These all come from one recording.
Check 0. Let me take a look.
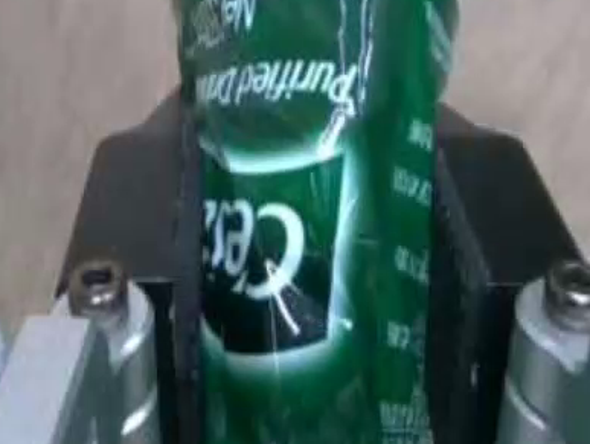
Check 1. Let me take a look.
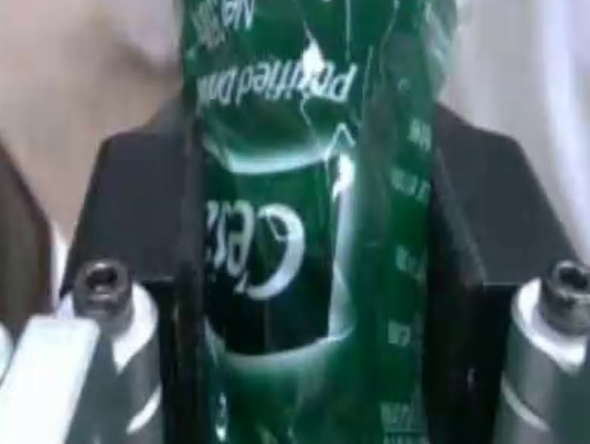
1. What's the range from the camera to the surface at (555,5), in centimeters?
40.5 cm
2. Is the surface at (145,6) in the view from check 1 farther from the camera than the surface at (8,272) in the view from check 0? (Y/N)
Y
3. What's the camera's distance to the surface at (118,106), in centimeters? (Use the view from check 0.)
26.3 cm
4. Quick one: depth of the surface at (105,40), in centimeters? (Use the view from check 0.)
26.7 cm
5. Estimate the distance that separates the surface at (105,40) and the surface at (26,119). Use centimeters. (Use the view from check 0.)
3.6 cm
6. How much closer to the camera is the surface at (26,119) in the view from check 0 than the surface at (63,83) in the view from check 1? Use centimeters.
73.8 cm
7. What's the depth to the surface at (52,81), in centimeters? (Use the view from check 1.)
100.1 cm
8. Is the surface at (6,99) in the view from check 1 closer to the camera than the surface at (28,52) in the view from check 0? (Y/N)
N
